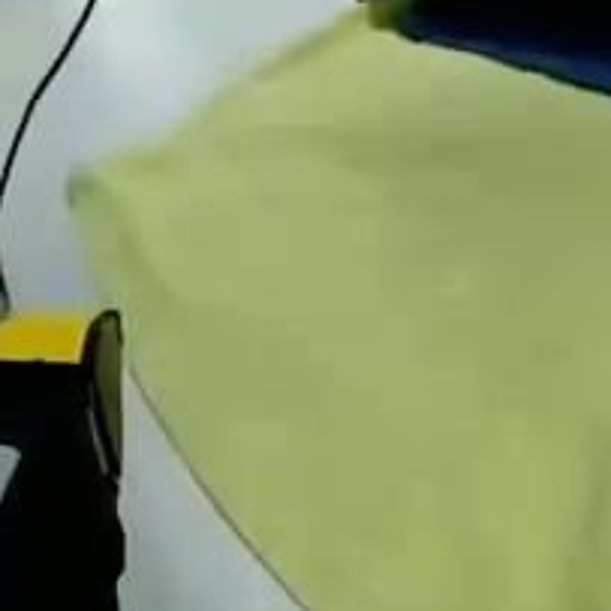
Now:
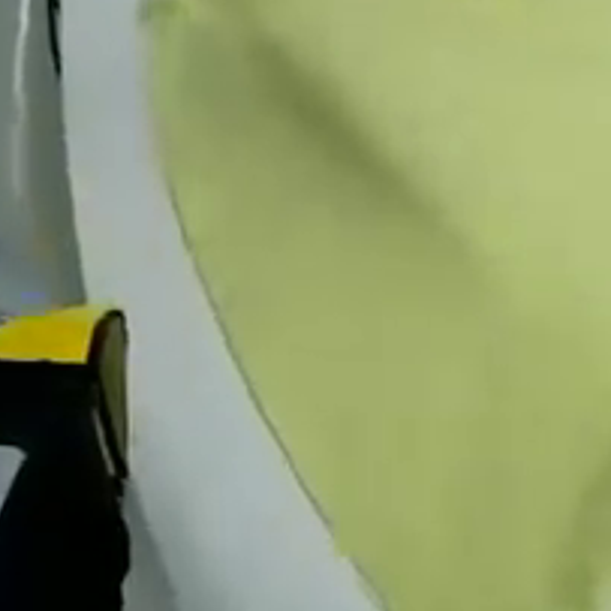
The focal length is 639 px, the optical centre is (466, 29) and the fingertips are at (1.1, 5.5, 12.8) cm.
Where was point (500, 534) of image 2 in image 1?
[495, 599]
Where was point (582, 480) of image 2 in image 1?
[566, 529]
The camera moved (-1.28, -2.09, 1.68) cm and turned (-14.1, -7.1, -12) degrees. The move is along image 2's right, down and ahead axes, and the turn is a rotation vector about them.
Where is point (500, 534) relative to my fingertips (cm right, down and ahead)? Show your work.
Same point in image 1: (495, 599)
Lens distortion: too large to triangulate
Depth ≈ 13.3 cm
Right of the camera ≈ 0.9 cm
Down from the camera ≈ 13.7 cm
Offset = (right, down, depth) - fingertips = (0.9, 13.7, 13.3) - (1.1, 5.5, 12.8) = (-0.2, 8.2, 0.5) cm
Would the fingertips close on that exact spot? no
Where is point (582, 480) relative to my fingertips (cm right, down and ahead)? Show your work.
Same point in image 1: (566, 529)
Lens distortion: too large to triangulate
Depth ≈ 14.3 cm
Right of the camera ≈ 3.2 cm
Down from the camera ≈ 12.5 cm
Offset = (right, down, depth) - fingertips = (3.2, 12.5, 14.3) - (1.1, 5.5, 12.8) = (2.1, 7.0, 1.5) cm
Would the fingertips close on that exact spot? no
